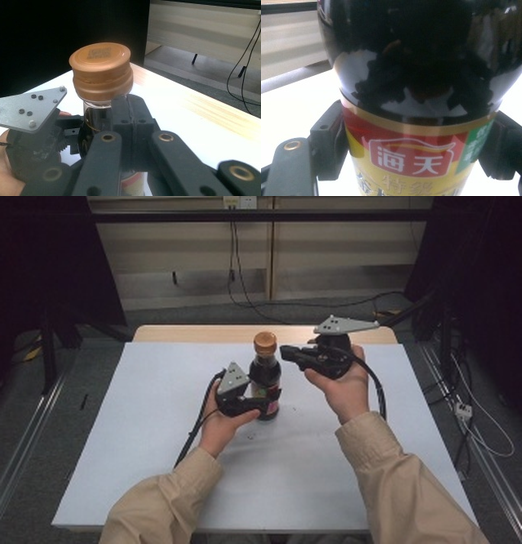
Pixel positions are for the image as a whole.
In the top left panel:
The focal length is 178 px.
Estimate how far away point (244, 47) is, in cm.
118.0
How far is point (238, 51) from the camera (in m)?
1.22
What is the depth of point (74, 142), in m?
0.20
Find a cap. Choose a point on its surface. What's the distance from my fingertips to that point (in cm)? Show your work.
Where the fingertips would meet: pixel (123, 108), depth: about 11.2 cm
Cap: pixel (100, 67), depth: about 11.0 cm
Forward = object depth - fingertip depth = 11.0 - 11.2 = -0.2 cm
Right of the fingertips: about -1.4 cm
Down from the fingertips: about -2.5 cm
Distance = sqrt(forward^2 + right^2 + down^2) = sqrt((-0.2)^2 + (-1.4)^2 + (-2.5)^2) = 2.9 cm
